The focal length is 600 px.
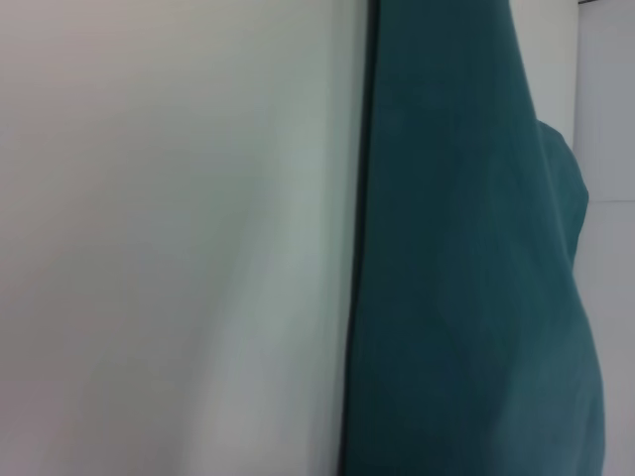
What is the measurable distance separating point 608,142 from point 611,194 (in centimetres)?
8.9

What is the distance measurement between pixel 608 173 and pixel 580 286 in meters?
0.177

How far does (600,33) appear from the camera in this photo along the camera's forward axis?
0.966m

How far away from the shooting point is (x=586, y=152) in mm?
886

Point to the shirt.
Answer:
[466,279]

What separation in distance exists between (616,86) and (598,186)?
175mm

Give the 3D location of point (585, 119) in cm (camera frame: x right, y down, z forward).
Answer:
(41.1, -18.3, 91.2)

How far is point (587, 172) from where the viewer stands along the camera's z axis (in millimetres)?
871

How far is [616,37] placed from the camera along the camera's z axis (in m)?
0.950

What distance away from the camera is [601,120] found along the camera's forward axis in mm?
900

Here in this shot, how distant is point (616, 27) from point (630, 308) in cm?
47.5

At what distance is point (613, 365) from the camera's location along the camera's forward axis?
73.4 centimetres

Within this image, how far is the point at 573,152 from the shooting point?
2.941 feet

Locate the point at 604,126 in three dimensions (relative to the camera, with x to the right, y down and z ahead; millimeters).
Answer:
(429, -169, 892)

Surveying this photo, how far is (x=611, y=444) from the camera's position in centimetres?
69.6
